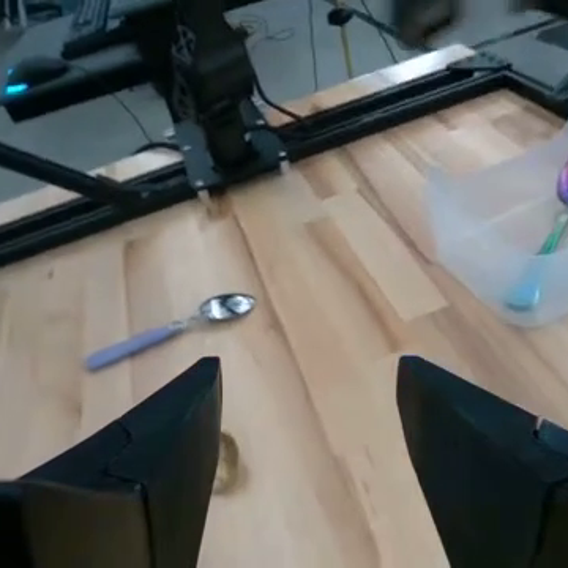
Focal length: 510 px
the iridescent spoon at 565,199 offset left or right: right by 25 cm
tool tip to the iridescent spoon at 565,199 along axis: 35 cm
